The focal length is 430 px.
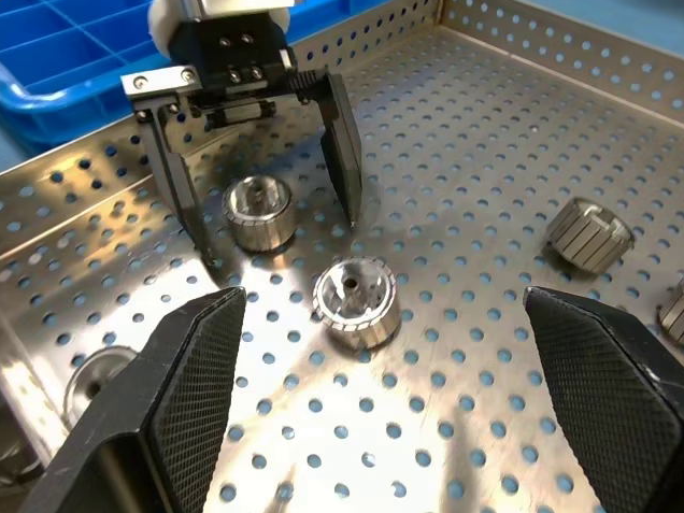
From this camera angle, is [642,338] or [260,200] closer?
[642,338]

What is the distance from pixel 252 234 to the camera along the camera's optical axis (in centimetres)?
21.2

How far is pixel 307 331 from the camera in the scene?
7.67 inches

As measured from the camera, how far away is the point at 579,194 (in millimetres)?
253

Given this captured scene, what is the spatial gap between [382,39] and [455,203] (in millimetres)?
177

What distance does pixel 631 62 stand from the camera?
0.300m

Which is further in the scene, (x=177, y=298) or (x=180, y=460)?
(x=177, y=298)

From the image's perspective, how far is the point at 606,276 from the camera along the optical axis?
219 millimetres

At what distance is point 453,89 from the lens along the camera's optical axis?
12.48 inches

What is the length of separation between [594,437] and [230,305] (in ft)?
0.244

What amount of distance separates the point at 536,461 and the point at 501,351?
47 mm

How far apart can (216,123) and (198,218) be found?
0.066 meters

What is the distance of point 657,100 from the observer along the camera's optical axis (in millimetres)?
299

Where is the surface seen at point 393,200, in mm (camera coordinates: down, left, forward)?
(-32, -30, 246)

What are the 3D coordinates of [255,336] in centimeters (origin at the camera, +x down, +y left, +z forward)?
(3.7, 3.9, 19.3)

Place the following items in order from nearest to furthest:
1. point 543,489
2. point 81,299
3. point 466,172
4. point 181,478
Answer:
point 181,478
point 543,489
point 81,299
point 466,172

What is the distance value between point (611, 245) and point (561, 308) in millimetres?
144

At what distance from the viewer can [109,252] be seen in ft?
0.717

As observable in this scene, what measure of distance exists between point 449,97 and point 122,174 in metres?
0.227

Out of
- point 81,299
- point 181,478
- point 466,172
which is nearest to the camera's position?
point 181,478

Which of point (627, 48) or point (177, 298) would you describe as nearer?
point (177, 298)

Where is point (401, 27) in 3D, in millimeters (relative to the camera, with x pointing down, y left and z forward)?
(-192, -50, 354)

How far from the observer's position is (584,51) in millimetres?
316
